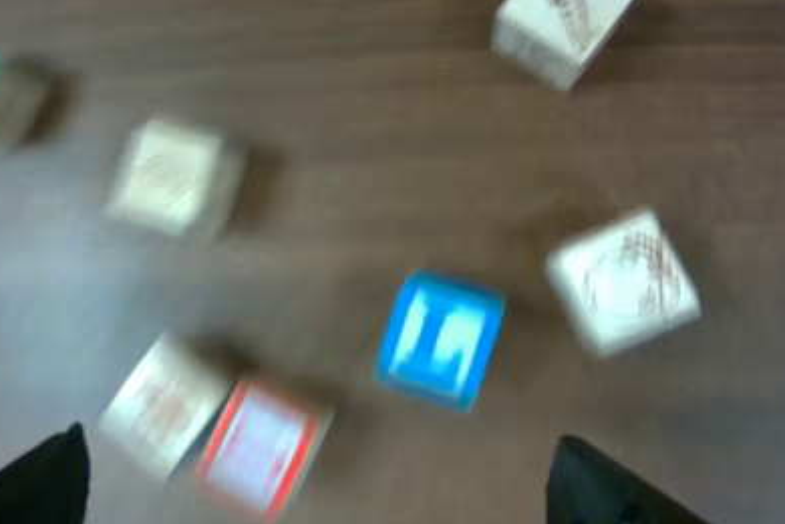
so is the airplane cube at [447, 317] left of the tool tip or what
No

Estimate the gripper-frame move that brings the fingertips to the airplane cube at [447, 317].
38 mm to the right, 34 mm down, 93 mm forward

